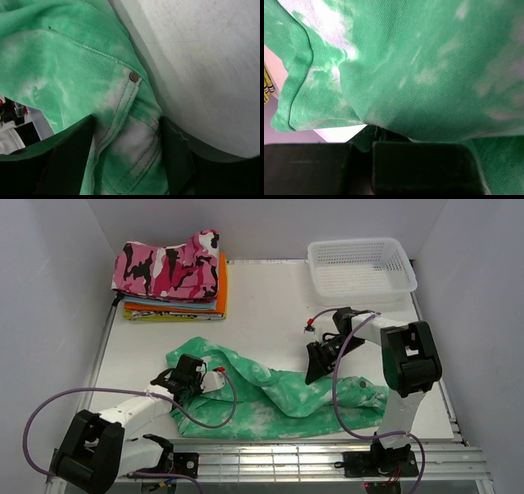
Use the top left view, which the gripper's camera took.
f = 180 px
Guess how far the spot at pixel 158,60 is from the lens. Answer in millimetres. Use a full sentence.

The z-distance from the camera to the spot at pixel 158,60 is 140 mm.

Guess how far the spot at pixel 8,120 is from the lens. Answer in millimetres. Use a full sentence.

The z-distance from the camera to the spot at pixel 8,120 is 948 mm.

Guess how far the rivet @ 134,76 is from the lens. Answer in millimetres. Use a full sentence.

The z-distance from the camera to the rivet @ 134,76 is 126 mm.

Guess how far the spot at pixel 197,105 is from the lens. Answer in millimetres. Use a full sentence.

The z-distance from the camera to the spot at pixel 197,105 is 126 mm.

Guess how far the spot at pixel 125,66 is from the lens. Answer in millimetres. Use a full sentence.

The z-distance from the camera to the spot at pixel 125,66 is 127 mm.

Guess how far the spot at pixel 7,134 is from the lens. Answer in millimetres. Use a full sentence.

The z-distance from the camera to the spot at pixel 7,134 is 948 mm.

